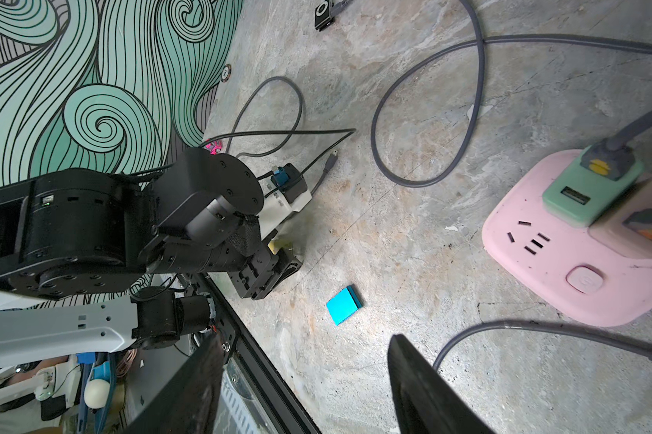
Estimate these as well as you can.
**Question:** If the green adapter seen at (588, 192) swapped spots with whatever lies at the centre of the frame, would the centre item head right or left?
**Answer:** right

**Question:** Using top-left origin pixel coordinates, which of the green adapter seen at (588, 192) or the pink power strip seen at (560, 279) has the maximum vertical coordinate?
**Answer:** the pink power strip

